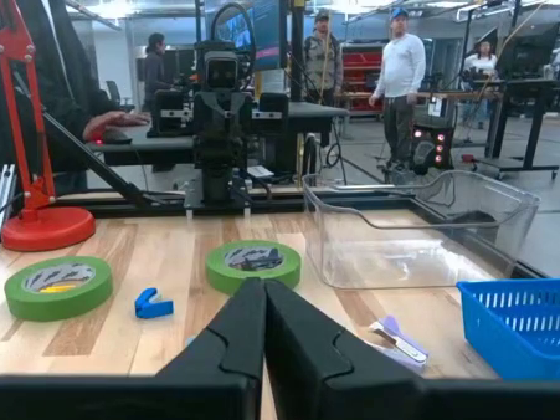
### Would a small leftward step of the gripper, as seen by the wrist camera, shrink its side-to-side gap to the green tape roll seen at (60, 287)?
yes

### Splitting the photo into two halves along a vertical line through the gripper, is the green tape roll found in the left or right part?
left

